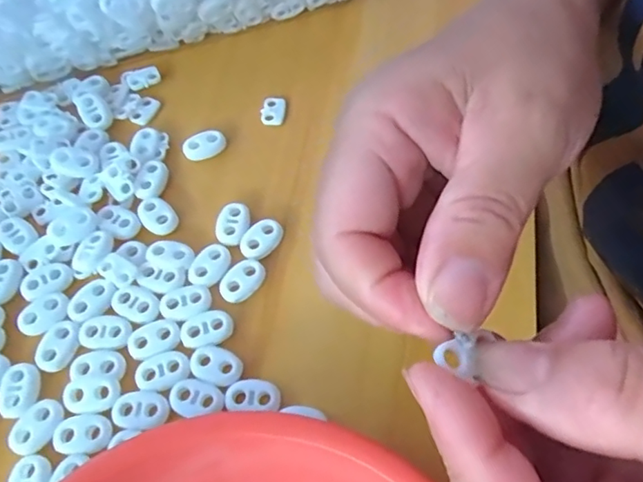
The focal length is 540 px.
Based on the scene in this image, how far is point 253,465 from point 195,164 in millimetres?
155

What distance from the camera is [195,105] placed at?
1.003ft

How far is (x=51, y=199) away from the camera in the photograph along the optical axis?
27.6 cm

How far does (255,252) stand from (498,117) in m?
0.145

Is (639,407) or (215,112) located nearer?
(639,407)

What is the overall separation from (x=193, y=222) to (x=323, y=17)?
0.160 m

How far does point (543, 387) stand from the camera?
114 millimetres

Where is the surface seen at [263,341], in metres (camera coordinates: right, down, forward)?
(-0.026, 0.045, 0.239)

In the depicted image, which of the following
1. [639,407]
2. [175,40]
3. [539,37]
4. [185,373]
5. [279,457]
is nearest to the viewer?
[639,407]

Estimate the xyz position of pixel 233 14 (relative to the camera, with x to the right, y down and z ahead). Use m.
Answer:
(-0.050, -0.131, 0.313)

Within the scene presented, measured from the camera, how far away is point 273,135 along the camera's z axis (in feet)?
0.962

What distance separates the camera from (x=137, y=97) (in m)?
0.306

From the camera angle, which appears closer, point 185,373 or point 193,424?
point 193,424

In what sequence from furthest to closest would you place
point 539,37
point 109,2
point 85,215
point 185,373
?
point 109,2
point 85,215
point 185,373
point 539,37

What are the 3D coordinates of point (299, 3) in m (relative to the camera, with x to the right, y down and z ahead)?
(-0.013, -0.142, 0.322)

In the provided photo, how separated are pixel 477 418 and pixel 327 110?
220 millimetres

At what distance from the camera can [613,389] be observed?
105 mm

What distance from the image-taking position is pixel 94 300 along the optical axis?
245 millimetres

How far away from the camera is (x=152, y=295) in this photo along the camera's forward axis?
0.246 m

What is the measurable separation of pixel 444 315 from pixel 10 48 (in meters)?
0.281

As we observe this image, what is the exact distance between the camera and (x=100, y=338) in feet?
0.777

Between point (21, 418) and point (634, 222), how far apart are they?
25.4 centimetres

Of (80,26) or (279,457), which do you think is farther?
(80,26)
